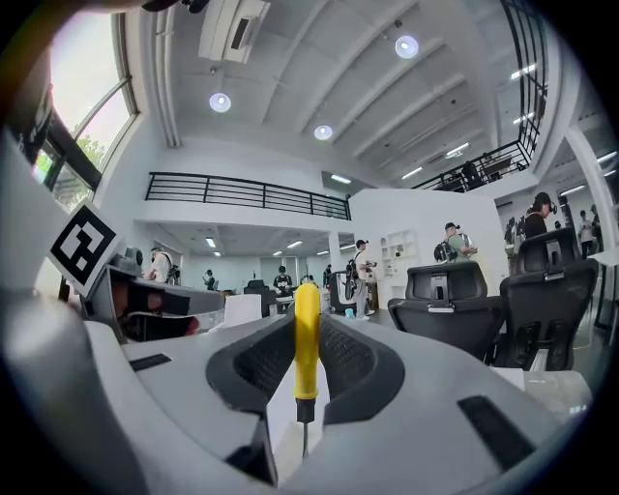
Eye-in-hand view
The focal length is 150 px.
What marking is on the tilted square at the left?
A black-and-white blocky marker pattern
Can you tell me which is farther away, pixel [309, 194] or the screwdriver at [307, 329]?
Pixel [309, 194]
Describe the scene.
A gripper holds a yellow-handled tool upright in a large, bright white room seen through a fisheye lens. Several people stand or work in the background, with black office chairs on the right and a big window on the left. An upper level with black railings runs around the room under a high ceiling with round lamps.
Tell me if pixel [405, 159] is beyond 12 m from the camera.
No
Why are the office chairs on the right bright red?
They aren't red; they're black.
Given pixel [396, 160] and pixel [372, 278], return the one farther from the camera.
Pixel [396, 160]
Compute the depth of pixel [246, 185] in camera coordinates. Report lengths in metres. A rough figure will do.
3.5 m
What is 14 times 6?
84
